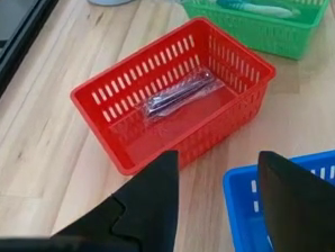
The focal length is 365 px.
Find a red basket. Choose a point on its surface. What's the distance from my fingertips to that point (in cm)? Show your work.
Where the fingertips would meet: pixel (220, 170), depth ~ 11.0 cm
Red basket: pixel (174, 109), depth ~ 36.4 cm
Ahead = object depth - fingertip depth = 36.4 - 11.0 = 25.4 cm
Right of the fingertips ~ -2.3 cm
Down from the fingertips ~ -1.6 cm
Distance = sqrt(ahead**2 + right**2 + down**2) = sqrt(25.4**2 + (-2.3)**2 + (-1.6)**2) = 25.6 cm
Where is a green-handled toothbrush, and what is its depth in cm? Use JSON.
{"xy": [225, 1], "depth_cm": 39.6}
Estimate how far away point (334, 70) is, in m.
0.368
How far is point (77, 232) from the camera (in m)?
0.061
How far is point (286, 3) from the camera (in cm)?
43.6
